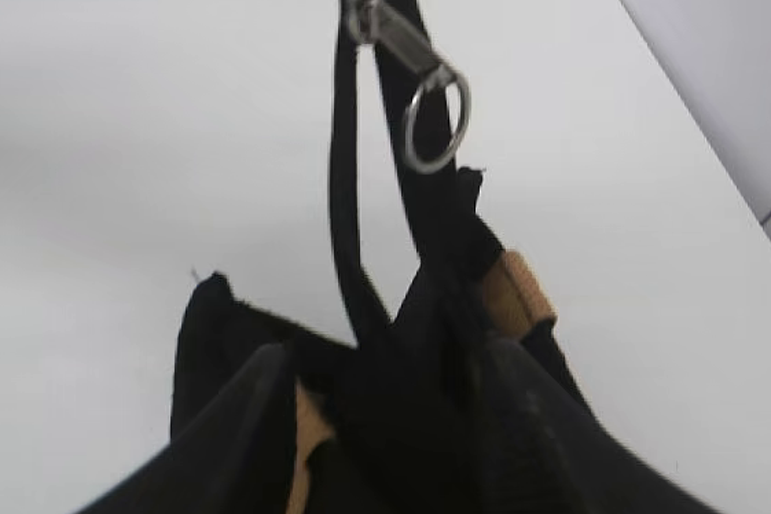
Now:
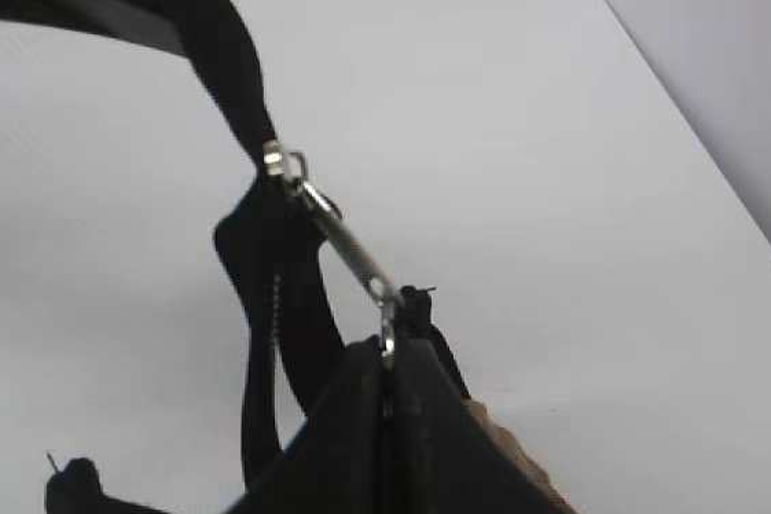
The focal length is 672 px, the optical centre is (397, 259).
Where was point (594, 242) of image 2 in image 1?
[596, 192]
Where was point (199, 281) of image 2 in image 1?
[254, 205]
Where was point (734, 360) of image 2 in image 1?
[711, 294]
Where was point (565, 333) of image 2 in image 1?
[568, 265]
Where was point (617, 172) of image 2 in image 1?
[618, 136]
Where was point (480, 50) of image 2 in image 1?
[500, 24]
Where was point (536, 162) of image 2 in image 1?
[548, 123]
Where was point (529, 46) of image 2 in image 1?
[544, 23]
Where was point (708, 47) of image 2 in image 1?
[702, 32]
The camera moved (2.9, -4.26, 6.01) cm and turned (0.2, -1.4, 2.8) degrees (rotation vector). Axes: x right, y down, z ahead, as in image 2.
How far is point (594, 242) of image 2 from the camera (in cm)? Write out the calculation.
Same point in image 1: (596, 192)
Lens distortion: small
Corrected for the turn = (596, 192) rotated by (-0.2, 1.4, -2.8) degrees = (610, 184)
Parallax in y = 184 − 242 = -58 px
Pixels from centre = 184 − 259 = -75 px
Depth = (focal length × move down − pixels from centre × move ahead) ÷ parallax = (672 × (-4.26) − (-75) × 6.01) ÷ (-58) = (-2862.72 − (-450.75)) ÷ (-58) = -2411.97 ÷ (-58) = 41.6 cm
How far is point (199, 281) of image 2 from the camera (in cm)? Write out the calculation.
Same point in image 1: (254, 205)
Lens distortion: small
Corrected for the turn = (254, 205) rotated by (-0.2, 1.4, -2.8) degrees = (269, 214)
Parallax in x = 269 − 199 = 70 px
Pixels from centre = 269 − 397 = -128 px
Depth = (focal length × move right − pixels from centre × move ahead) ÷ parallax = (672 × 2.9 − (-128) × 6.01) ÷ 70 = (1948.8 − (-769.28)) ÷ 70 = 2718.08 ÷ 70 = 38.8 cm
